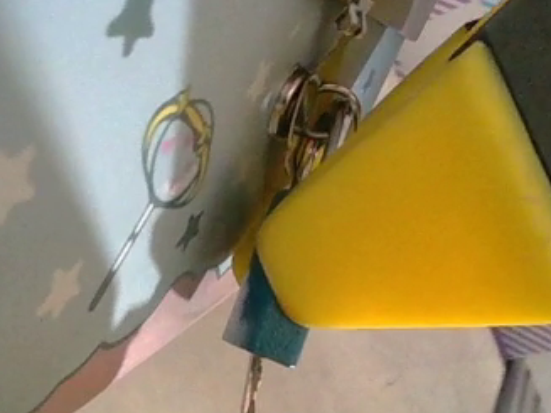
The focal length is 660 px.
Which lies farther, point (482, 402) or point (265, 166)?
point (482, 402)

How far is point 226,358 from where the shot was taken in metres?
0.282

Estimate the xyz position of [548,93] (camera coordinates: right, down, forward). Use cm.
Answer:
(3.1, -1.3, 7.8)

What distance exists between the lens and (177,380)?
25.3 centimetres

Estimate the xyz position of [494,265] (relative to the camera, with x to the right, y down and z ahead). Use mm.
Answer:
(25, 7, 78)

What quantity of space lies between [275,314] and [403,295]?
1.8cm

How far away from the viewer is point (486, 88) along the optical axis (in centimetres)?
7.6

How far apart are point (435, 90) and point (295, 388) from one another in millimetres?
264

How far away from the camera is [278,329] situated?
0.297 feet

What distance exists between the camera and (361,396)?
0.374m

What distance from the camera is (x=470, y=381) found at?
0.536 metres

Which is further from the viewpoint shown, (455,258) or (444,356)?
(444,356)

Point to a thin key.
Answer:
(250, 395)

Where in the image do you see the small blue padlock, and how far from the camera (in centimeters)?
[267, 326], 9.0 centimeters

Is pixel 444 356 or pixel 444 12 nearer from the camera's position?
pixel 444 356

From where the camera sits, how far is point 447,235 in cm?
7.9

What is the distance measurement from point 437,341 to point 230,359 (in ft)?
0.836

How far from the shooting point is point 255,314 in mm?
90
